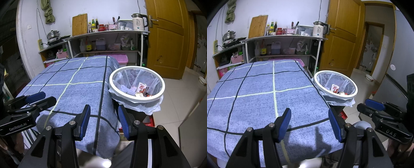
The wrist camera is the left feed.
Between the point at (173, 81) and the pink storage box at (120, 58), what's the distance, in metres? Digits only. 1.023
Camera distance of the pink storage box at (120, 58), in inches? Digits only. 42.5
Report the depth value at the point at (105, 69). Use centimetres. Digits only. 41.7
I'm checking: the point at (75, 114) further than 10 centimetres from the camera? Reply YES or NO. YES
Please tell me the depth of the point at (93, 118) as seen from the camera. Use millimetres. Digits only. 200
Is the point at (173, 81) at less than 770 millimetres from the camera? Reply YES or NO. NO
